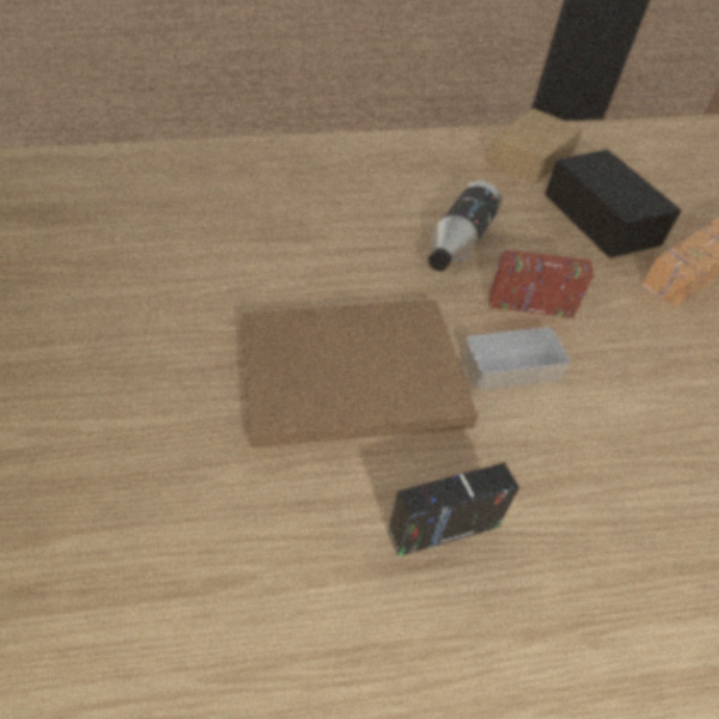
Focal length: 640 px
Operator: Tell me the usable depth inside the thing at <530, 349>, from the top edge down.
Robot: 2.9 cm
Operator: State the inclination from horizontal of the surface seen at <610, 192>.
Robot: 1°
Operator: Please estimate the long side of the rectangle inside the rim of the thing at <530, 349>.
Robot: 11.0 cm
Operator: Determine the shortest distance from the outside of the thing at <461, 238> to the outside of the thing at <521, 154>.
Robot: 14.2 cm
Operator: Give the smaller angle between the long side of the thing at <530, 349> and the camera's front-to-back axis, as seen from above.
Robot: 72°
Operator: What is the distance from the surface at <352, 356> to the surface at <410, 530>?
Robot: 25.5 cm
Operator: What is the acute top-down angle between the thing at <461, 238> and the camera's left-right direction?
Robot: 63°
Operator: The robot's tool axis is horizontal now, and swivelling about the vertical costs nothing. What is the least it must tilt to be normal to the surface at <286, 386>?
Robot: 90°
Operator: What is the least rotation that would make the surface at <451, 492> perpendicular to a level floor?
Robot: 90°
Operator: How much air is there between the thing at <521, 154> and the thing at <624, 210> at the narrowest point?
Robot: 3.2 cm
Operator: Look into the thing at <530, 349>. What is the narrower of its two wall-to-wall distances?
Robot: 5.9 cm
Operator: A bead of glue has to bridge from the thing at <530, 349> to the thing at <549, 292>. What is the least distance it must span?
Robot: 5.8 cm
